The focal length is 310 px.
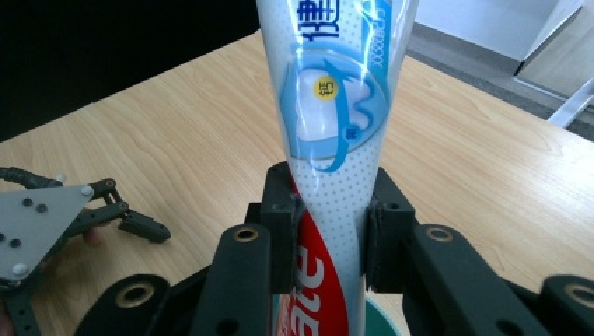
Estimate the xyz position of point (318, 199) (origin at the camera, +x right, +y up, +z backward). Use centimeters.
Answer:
(0.6, -0.8, -7.9)

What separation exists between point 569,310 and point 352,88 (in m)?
0.059

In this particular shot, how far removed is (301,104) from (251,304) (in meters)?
0.047

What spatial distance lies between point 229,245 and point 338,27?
56mm

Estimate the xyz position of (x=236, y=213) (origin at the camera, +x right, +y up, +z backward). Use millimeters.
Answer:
(-59, -45, -298)

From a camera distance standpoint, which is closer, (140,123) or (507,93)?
(140,123)

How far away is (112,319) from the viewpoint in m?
0.050

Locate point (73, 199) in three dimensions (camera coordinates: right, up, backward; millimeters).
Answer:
(-132, -19, -180)

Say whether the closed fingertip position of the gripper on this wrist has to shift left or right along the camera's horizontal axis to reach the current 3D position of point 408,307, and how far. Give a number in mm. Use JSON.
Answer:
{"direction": "right", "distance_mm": 19}

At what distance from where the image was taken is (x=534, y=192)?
0.302m

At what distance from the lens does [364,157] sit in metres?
0.078

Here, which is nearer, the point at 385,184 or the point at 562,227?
the point at 385,184

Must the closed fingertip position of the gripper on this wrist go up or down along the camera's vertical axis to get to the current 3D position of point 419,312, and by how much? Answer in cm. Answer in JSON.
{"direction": "down", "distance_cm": 2.6}

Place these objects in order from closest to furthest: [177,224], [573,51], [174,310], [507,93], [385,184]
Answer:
[174,310] → [385,184] → [177,224] → [507,93] → [573,51]

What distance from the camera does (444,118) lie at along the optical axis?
1.224 feet

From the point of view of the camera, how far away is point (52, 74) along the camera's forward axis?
0.948m

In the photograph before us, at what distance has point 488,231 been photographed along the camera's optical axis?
27.7 cm

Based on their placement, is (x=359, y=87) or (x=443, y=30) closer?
(x=359, y=87)

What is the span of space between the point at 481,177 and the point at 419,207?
0.265ft

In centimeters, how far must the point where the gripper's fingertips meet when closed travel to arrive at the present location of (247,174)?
22.4

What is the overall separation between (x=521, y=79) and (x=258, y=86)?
152.9 centimetres

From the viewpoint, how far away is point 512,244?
0.269 meters

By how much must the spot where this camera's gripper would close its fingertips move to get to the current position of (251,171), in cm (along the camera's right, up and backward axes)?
(-5.7, 0.2, -21.8)

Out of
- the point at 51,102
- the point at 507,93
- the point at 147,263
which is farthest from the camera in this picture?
the point at 507,93

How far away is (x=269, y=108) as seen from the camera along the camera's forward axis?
1.298 feet

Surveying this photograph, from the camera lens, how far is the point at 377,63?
73mm

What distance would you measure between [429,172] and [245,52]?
334mm
